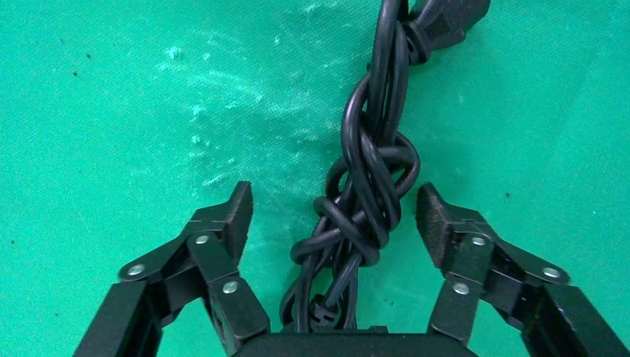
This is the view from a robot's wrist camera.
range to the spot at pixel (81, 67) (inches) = 5.9
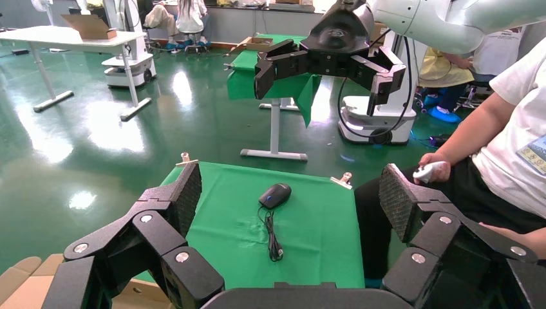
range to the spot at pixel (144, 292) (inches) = 19.9
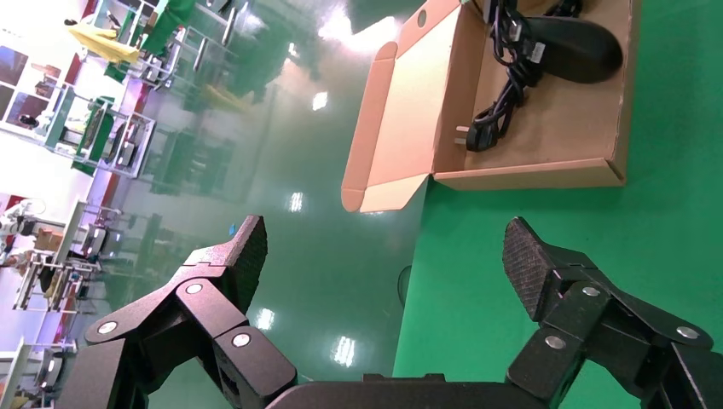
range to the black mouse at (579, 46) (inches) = 11.9
